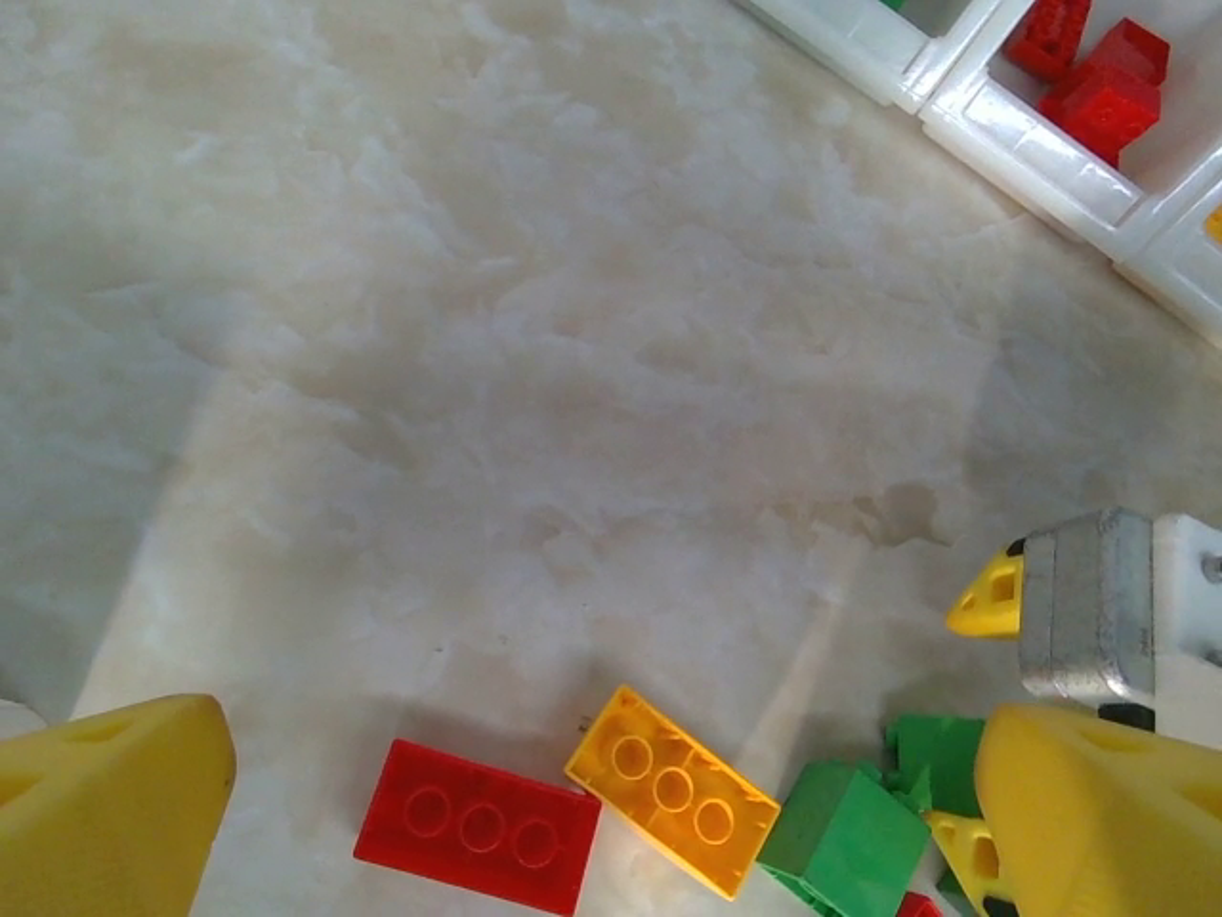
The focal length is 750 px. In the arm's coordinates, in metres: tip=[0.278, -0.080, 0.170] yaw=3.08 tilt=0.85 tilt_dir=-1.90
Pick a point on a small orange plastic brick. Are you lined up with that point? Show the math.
Small orange plastic brick: at (638, 763)
Spot straight below the gripper: (458, 743)
Offset right in the image ≈ 0.053 m
Offset up in the image ≈ -0.006 m
Image right, in the arm's axes = (cos(yaw), sin(yaw)) = (cos(3.08), sin(3.08)) = (-0.998, 0.062)
Image up, in the arm's axes = (-sin(yaw), cos(yaw)) = (-0.062, -0.998)
Move = offset right × image right + offset up × image up = 0.053 × (-0.998, 0.062) + (-0.006) × (-0.062, -0.998) = (-0.053, 0.009) m
Target = tip + move = (0.278, -0.080) + (-0.053, 0.009) = (0.225, -0.071) m
Length of the move = √((-0.053)² + 0.009²) = 0.054 m
Lined up (within 0.02 m)? 0.054 ≥ 0.02, so no
